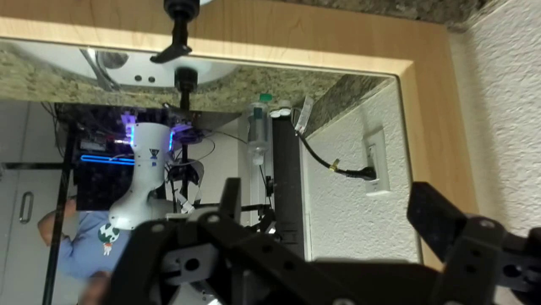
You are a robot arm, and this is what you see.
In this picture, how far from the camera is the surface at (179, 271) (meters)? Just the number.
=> 0.11
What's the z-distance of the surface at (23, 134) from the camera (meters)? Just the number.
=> 2.56
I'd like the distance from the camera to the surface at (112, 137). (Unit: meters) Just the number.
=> 1.22
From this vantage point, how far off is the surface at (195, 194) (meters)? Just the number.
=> 1.42
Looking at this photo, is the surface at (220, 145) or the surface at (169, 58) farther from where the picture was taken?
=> surface at (220, 145)
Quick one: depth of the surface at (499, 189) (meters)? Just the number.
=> 0.33
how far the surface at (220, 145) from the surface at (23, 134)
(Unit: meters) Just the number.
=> 1.90
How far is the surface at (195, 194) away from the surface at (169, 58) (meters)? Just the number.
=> 1.25
